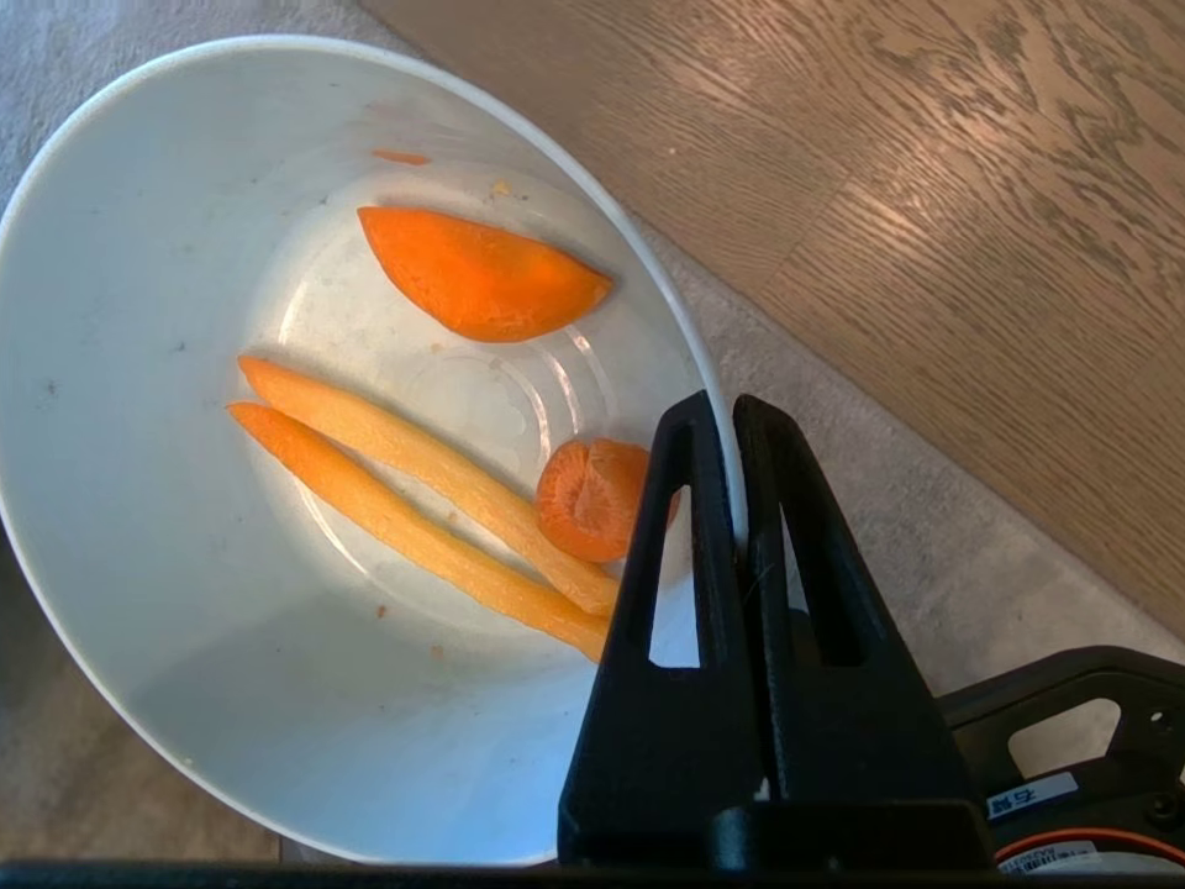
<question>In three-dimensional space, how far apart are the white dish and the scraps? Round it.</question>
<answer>3 inches</answer>
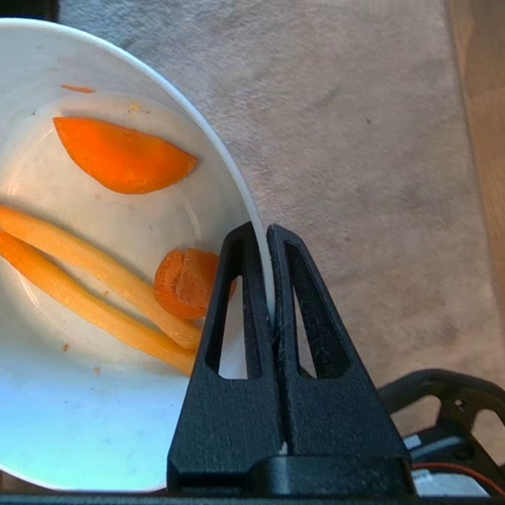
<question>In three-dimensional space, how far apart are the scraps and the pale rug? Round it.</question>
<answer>26 inches</answer>
